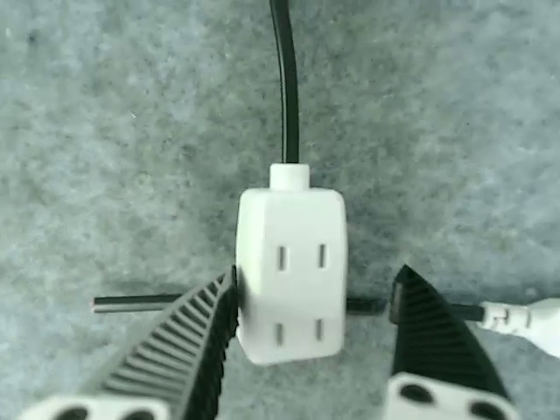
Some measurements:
<question>Based on this photo, what's the distance between the white outlet block at (290, 272) and the spot at pixel (210, 235) (mm)? Format: JSON</question>
<answer>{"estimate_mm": 36}</answer>
<question>From where the camera sits, does the white outlet block at (290, 272) lie nearer than the spot at pixel (434, 159)? Format: JSON</question>
<answer>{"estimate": true}</answer>
<question>What's the z-distance of the spot at pixel (532, 79) from the camera (mm)? Format: JSON</question>
<answer>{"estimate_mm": 125}</answer>
<question>Tell me the distance from the viewpoint to the spot at pixel (210, 235). (in mm) Format: JSON</question>
<answer>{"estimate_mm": 130}</answer>
<question>When you look at this picture and think about how far things are from the camera, which would you say is nearer, the spot at pixel (477, 184) or the spot at pixel (199, 296)? Format: JSON</question>
<answer>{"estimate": "spot at pixel (199, 296)"}</answer>
<question>Judge whether the spot at pixel (241, 91) lies more than 170 mm away from the camera. Format: JSON</question>
<answer>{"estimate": false}</answer>
